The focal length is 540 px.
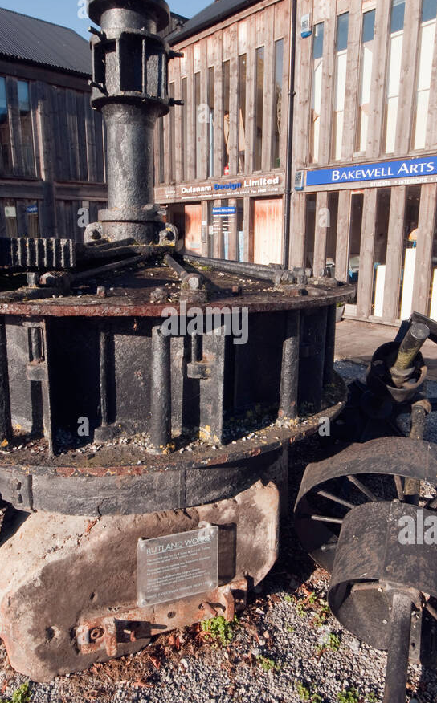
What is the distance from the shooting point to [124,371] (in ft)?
12.6

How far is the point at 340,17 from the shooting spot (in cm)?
1512

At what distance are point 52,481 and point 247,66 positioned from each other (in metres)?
17.8

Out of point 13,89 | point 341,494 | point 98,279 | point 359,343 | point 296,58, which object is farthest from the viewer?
point 13,89

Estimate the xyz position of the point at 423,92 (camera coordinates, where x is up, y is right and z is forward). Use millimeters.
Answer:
(6335, 5020, 13504)

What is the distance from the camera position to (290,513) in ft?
18.6

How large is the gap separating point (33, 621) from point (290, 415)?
7.59 ft

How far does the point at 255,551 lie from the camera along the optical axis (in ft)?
13.9

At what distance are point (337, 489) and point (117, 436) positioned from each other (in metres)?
2.64

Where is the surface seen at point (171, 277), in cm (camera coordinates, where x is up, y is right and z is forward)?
(63, -40, 461)

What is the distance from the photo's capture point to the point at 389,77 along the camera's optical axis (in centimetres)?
1412

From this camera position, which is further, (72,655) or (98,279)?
(98,279)

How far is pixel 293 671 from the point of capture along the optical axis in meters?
3.78

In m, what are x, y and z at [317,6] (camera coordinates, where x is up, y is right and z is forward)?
(9.78, 2.80, 15.57)

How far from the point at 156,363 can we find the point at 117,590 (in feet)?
5.38

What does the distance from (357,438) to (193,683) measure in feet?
10.1

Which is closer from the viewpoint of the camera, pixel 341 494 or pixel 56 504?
pixel 56 504

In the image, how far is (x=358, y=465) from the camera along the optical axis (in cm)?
381

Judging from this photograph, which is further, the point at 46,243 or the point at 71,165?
the point at 71,165

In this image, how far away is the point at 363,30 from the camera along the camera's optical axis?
47.9ft

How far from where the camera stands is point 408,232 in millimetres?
14291

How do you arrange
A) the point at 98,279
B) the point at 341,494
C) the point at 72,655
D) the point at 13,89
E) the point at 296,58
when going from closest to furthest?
the point at 72,655, the point at 98,279, the point at 341,494, the point at 296,58, the point at 13,89

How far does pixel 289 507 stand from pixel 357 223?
11.6 m
